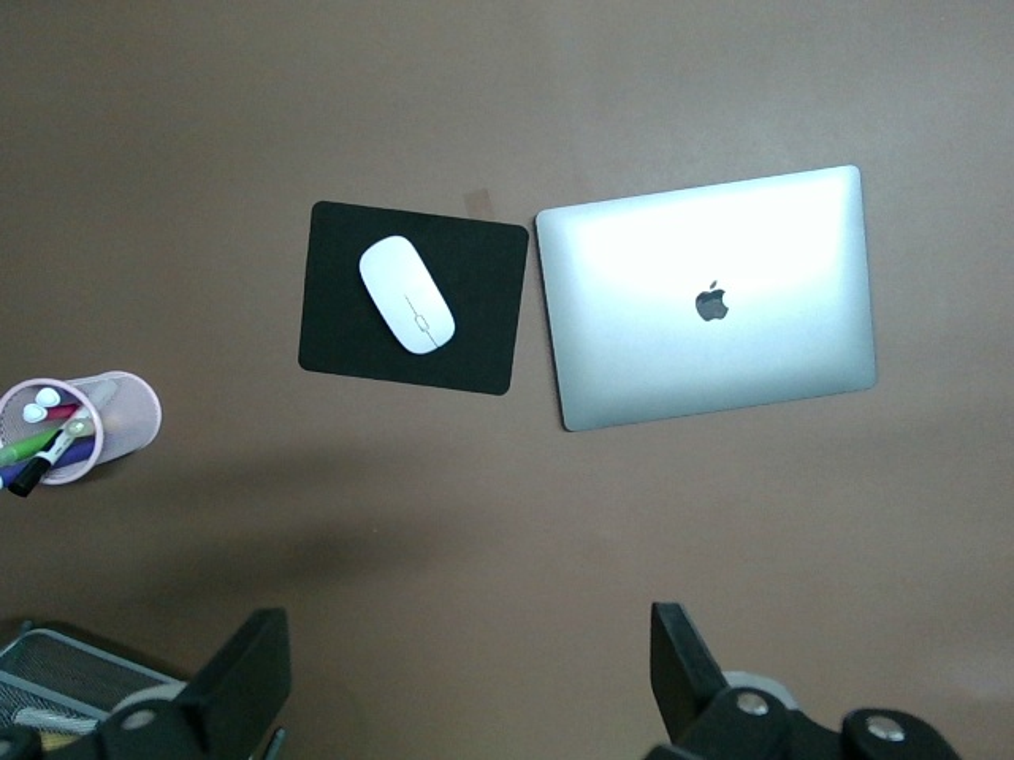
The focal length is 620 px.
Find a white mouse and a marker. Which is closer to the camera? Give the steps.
White mouse: pixel (400, 284), depth ≈ 56.5 cm
Marker: pixel (34, 412), depth ≈ 48.2 cm
Comparison: 48.2 < 56.5
Closer: marker
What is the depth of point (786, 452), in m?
0.60
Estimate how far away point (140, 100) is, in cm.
56.7
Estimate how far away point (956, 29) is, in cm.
54.9
